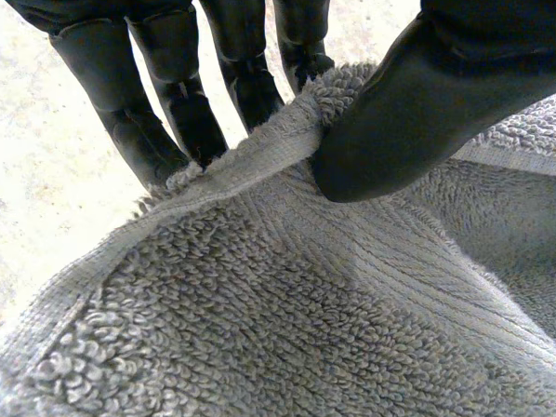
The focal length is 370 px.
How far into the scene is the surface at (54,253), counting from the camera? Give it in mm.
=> 530 mm
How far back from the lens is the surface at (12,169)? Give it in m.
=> 0.507 m
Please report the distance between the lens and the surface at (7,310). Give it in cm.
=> 52.6 cm
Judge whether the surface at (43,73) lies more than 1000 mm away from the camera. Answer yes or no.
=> no
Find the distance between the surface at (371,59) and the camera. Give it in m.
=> 0.595 m
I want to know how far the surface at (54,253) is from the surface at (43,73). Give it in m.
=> 0.249 m
